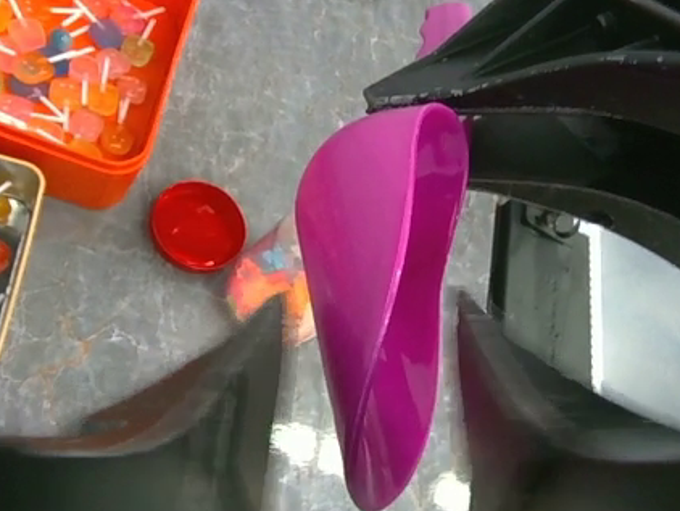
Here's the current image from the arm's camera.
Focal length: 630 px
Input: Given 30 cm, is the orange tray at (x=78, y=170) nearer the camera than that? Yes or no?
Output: no
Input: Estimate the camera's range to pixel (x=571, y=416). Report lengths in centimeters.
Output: Estimated at 7.7 cm.
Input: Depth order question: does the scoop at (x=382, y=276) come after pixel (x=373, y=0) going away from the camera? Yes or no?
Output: no
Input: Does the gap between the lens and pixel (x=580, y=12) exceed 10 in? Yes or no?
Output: no
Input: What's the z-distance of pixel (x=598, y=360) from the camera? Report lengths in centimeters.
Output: About 61.4 cm.
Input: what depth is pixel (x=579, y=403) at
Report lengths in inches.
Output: 3.2 in.
